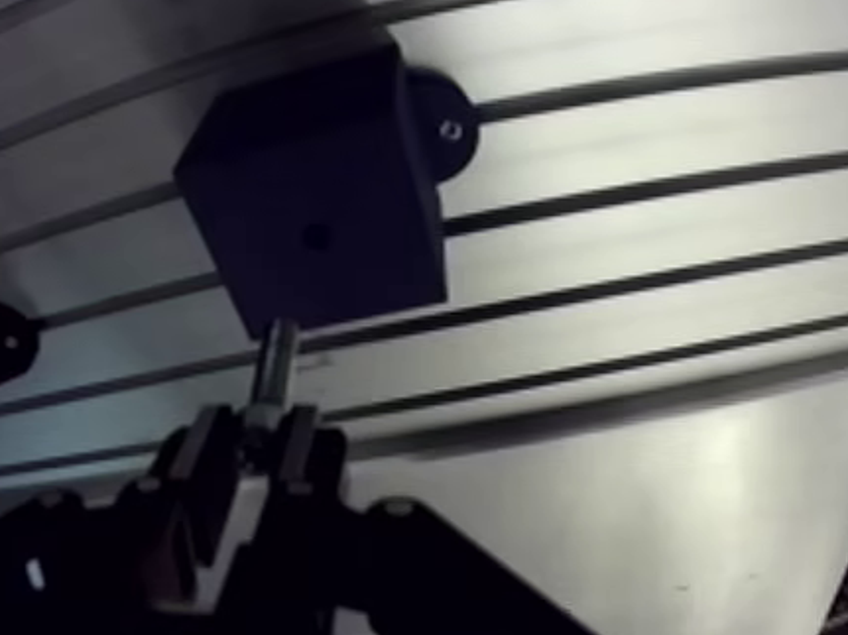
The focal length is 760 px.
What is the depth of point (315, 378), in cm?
38.5
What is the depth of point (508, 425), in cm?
40.5
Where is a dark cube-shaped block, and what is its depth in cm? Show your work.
Location: (300, 172)
Endpoints: (201, 230), (425, 170)
Apparent size = √((425 - 201)² + (230 - 170)²) = 232 px
True size ≈ 7.7 cm
Depth = focal length × true size / apparent size = 760 × 7.7 / 232 = 25.2 cm
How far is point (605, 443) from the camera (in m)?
0.40
